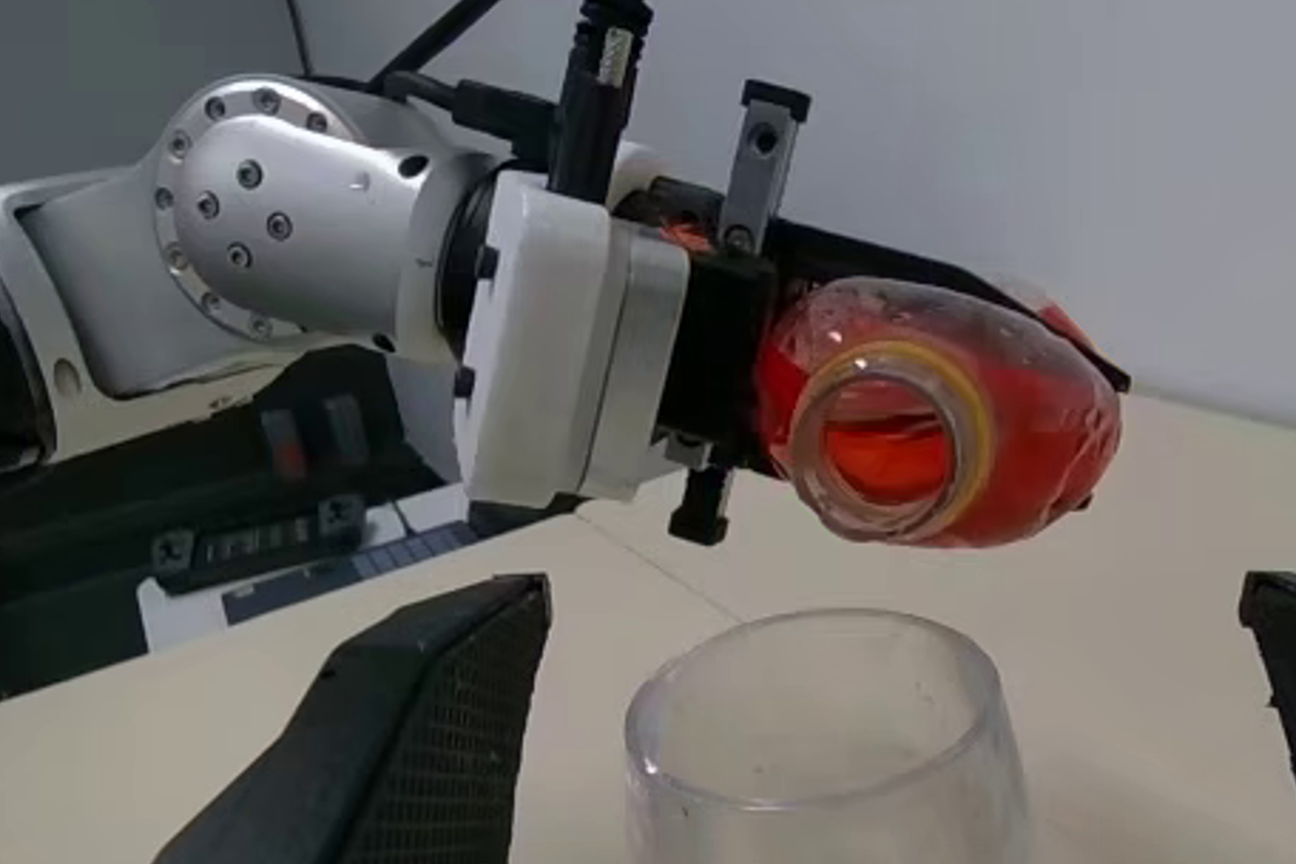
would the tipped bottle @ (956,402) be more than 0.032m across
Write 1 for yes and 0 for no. 1
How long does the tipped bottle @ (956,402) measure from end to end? 6.8cm, roughly.
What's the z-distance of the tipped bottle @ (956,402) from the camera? Close to 18.1cm.
